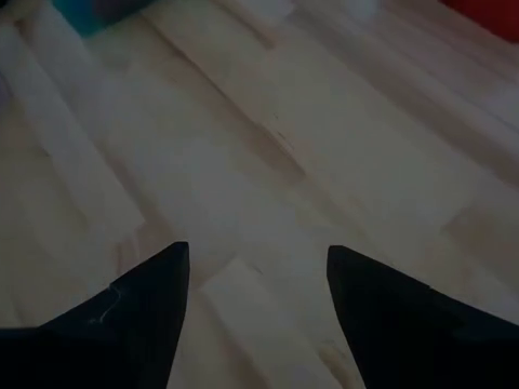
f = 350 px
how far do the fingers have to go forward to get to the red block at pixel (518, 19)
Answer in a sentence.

Along the gripper's pointing direction, the red block at pixel (518, 19) lies ahead of the fingertips by 26.0 cm.

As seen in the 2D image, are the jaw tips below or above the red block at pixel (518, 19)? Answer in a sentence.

In the 2D image, the jaw tips are below the red block at pixel (518, 19).

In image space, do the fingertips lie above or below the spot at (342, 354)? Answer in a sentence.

In the photo, the fingertips are above the spot at (342, 354).

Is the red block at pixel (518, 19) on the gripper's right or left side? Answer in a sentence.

Horizontally, the red block at pixel (518, 19) is offset from the gripper to the right.

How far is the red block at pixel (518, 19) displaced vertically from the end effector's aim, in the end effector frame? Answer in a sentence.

Measured in the wrist cam image, the red block at pixel (518, 19)'s vertical distance from the end effector's aim line is 9.5 cm up.

